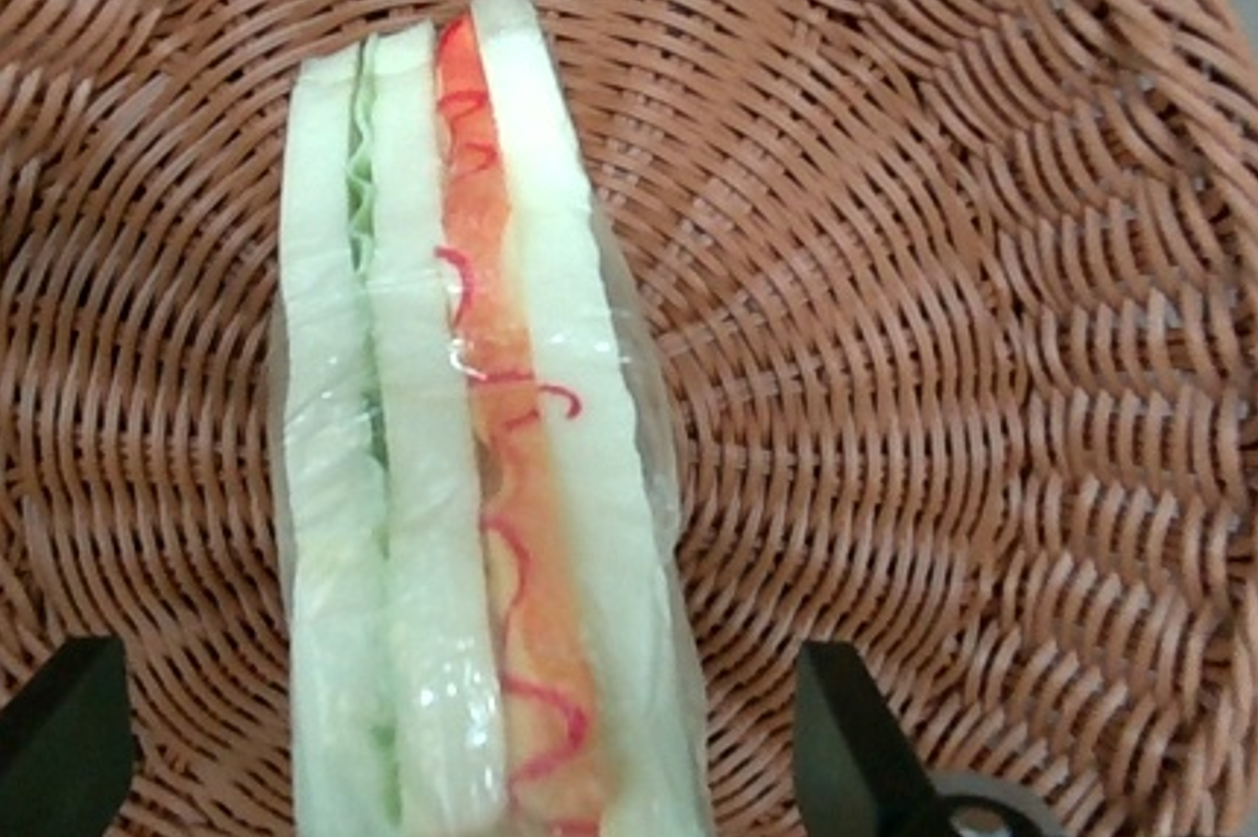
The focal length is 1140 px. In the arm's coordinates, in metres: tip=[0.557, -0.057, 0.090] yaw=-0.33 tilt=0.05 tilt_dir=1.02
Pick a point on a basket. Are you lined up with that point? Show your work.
Basket: pixel (946, 162)
Where the gripper would land: (470, 659)
Gap right in the image ≈ 0.095 m
Gap up in the image ≈ 0.069 m
Image right, in the arm's axes = (cos(yaw), sin(yaw)) = (cos(-0.33), sin(-0.33)) = (0.946, -0.324)
Image up, in the arm's axes = (-sin(yaw), cos(yaw)) = (0.324, 0.946)
Move = gap right * image right + gap up * image up = 0.095 * (0.946, -0.324) + 0.069 * (0.324, 0.946) = (0.112, 0.034) m
New position = tip + move = (0.557, -0.057) + (0.112, 0.034) = (0.669, -0.023) m
Distance to move = sqrt(0.112^2 + 0.034^2) = 0.117 m
Lined up (within 0.02 m)? 0.117 >= 0.02, so no
